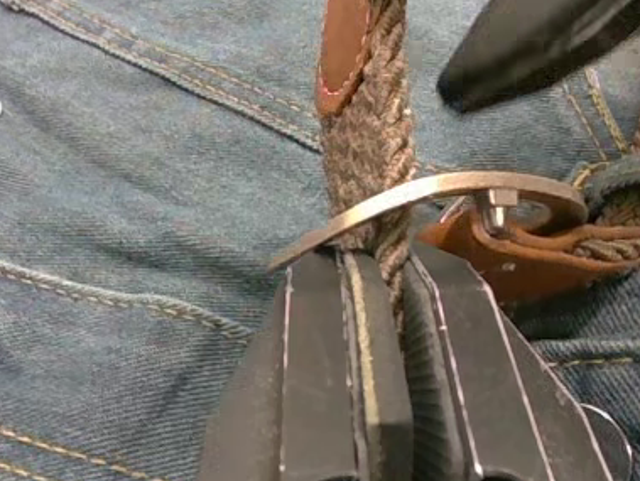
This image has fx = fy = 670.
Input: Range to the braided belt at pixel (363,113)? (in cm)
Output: It's about 10.2cm away.
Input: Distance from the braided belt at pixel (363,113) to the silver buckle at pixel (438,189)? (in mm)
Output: roughly 20mm
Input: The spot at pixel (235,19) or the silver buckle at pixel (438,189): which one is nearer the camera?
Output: The silver buckle at pixel (438,189) sits closer.
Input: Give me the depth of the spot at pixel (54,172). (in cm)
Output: It's 18.5cm away.
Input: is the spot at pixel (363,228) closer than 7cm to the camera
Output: No
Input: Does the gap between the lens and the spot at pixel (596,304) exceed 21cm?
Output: No
